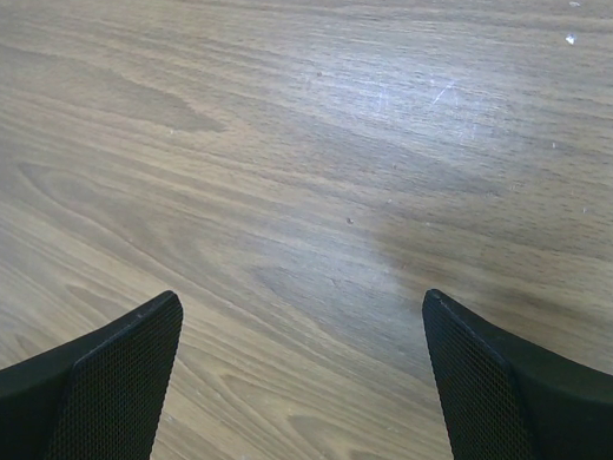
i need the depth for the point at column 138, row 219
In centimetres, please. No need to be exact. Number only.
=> 27
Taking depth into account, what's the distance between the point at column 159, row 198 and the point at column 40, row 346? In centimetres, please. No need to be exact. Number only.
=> 18
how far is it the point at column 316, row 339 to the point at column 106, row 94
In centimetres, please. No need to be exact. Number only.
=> 19
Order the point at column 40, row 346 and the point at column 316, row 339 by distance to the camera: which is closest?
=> point at column 316, row 339
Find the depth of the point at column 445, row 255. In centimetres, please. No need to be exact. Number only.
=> 18
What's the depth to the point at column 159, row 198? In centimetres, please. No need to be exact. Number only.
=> 26
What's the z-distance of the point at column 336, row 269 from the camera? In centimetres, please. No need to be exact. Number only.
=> 21
